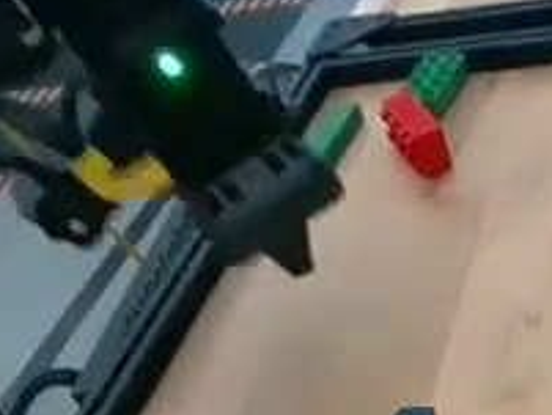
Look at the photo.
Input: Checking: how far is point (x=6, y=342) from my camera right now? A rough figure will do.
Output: 217 cm.
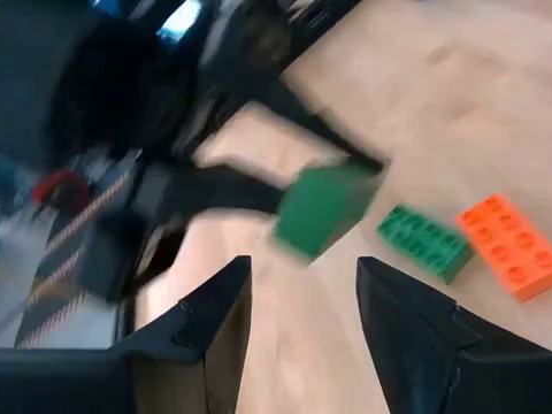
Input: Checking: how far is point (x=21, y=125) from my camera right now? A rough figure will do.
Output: 10 cm.
